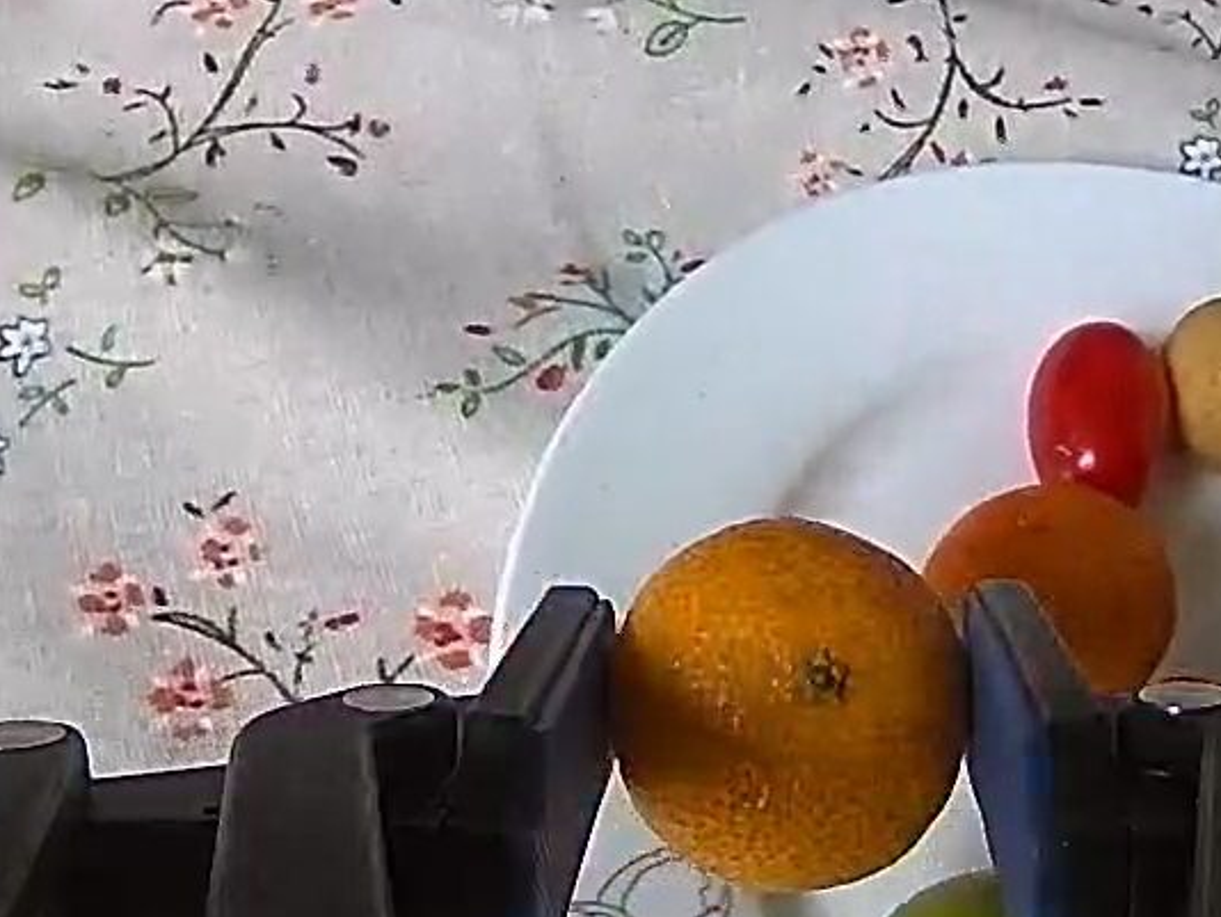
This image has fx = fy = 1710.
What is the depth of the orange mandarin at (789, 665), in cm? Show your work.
Actual size ~ 3.2 cm
Opposite edges: (789, 520), (789, 897)
Size in pixels = 897 - 520 = 377 px
Distance from the camera = focal length * actual size / size in pixels = 1710 * 3.2 / 377 = 14.5 cm
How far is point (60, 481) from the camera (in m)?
0.217
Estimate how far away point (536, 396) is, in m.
0.239
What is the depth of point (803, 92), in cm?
29.2
